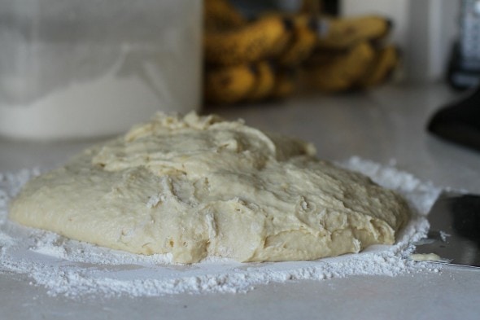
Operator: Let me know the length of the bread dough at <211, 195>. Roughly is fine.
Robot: 0.3 m
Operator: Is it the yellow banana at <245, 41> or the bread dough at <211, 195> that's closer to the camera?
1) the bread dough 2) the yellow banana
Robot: 1)
